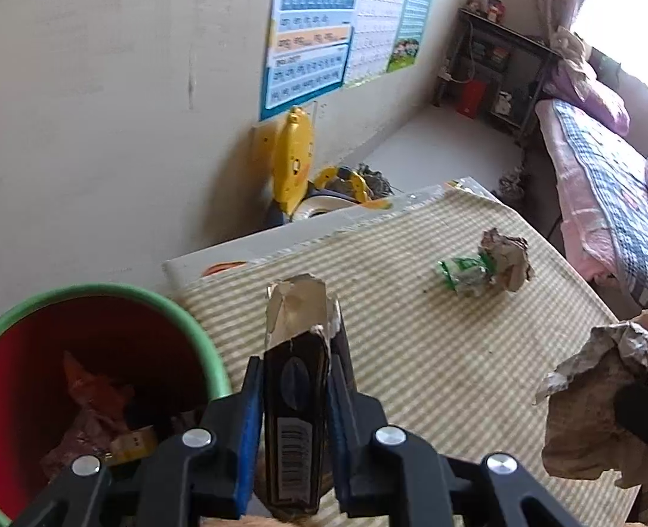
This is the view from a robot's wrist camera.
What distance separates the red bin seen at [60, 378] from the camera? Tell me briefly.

It's roughly 0.303 meters from the lens.

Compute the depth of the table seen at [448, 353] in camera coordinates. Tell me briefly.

It's about 0.347 meters away.

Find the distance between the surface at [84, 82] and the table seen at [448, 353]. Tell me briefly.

Somewhere around 0.514 meters.

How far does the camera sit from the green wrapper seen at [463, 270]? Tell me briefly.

0.401 meters or so.

